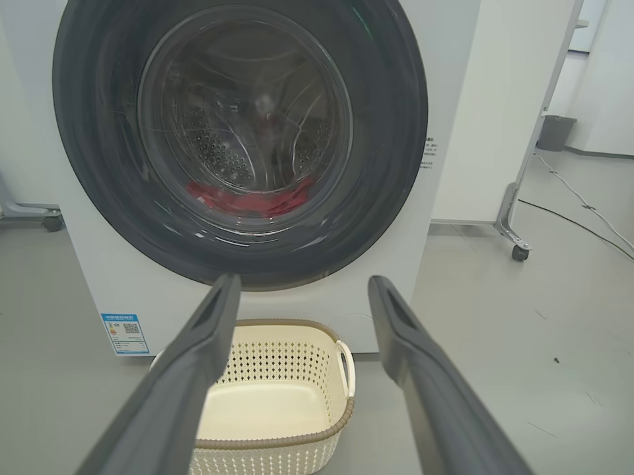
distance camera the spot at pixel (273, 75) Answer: Approximately 0.410 m.
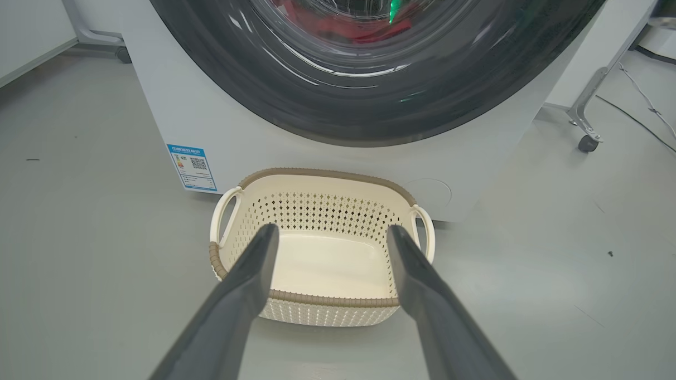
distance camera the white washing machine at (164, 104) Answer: Approximately 0.376 m.
